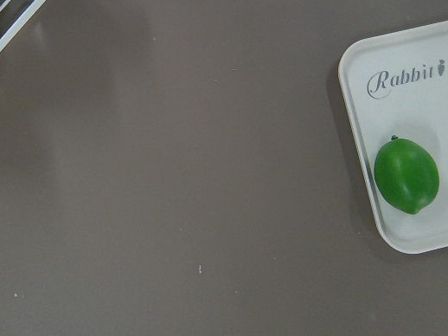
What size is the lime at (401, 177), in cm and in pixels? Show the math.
Real size ≈ 5.8 cm
Opposite edges: (383, 197), (427, 152)
Size in pixels = √((427 - 383)² + (197 - 152)²) = 63 px
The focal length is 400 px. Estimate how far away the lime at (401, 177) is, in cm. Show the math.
Depth = focal length × real size / size in pixels = 400 × 5.8 / 63 = 36.8 cm
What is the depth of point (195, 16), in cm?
42.9
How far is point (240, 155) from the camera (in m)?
0.417
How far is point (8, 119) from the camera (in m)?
0.421
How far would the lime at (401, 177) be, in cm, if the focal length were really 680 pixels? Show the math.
Depth = focal length × real size / size in pixels = 680 × 5.8 / 63 = 62.6 cm
